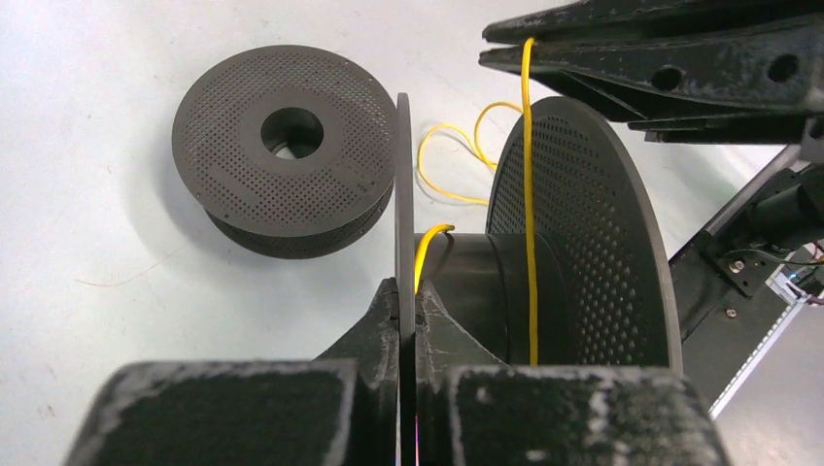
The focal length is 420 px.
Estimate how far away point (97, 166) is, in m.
0.398
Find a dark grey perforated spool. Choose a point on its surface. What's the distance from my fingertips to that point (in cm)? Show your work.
Where the fingertips would meet: at (410, 287), depth ≈ 14.9 cm
Dark grey perforated spool: at (284, 96), depth ≈ 38.3 cm
Ahead = object depth − fingertip depth = 38.3 − 14.9 = 23.4 cm
Right of the fingertips ≈ -11.9 cm
Down from the fingertips ≈ -14.5 cm
Straight-line distance = √(ahead² + right² + down²) = √(23.4² + (-11.9)² + (-14.5)²) = 30.0 cm
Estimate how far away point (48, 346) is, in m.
0.339
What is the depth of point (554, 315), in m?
0.151
